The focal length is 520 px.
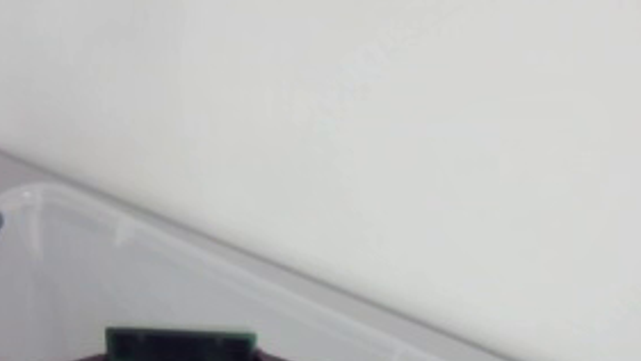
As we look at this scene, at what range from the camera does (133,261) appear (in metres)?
0.227

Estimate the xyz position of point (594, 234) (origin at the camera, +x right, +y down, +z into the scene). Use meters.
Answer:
(0.241, 0.039, 0.405)

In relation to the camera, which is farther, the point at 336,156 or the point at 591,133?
the point at 336,156

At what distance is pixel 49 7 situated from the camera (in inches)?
19.45

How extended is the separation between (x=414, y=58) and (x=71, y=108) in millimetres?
381

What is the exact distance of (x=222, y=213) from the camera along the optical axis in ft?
1.736

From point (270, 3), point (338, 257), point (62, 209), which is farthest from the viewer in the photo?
point (338, 257)

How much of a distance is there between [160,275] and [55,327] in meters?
0.097

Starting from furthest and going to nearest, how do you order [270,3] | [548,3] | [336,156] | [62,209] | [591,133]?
[336,156] → [270,3] → [591,133] → [548,3] → [62,209]

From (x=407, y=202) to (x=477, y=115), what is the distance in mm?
102

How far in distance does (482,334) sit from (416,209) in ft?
0.481

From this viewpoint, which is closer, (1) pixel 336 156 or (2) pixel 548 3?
(2) pixel 548 3

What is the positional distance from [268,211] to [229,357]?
412 millimetres

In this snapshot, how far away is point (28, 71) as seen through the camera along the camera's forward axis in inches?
21.19

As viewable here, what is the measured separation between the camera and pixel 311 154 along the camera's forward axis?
470 millimetres

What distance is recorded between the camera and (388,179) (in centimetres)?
45.5

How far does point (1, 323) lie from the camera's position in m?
0.242

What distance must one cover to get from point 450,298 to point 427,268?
0.039m

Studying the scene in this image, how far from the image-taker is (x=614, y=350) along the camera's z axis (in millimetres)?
435

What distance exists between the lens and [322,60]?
0.431 m

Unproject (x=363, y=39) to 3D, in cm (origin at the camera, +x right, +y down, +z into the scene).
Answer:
(3.9, -11.3, 41.3)

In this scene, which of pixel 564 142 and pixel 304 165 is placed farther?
pixel 304 165

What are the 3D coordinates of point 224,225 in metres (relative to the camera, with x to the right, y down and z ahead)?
(-0.099, 0.046, 0.534)
